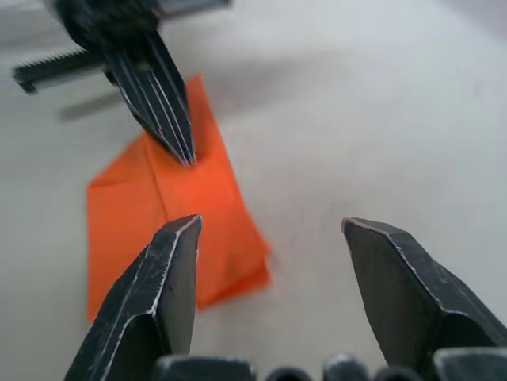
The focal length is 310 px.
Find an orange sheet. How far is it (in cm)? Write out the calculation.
Location: (145, 190)
Endpoints: (89, 237), (234, 179)
Span in pixels = sqrt((234 - 89)^2 + (237 - 179)^2) = 156 px
Physical span: about 7.2 cm
Depth = focal length * physical span / span in pixels = 310 * 7.2 / 156 = 14.3 cm
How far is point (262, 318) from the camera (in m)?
0.119
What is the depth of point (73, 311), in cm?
12.2
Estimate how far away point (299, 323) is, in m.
0.117
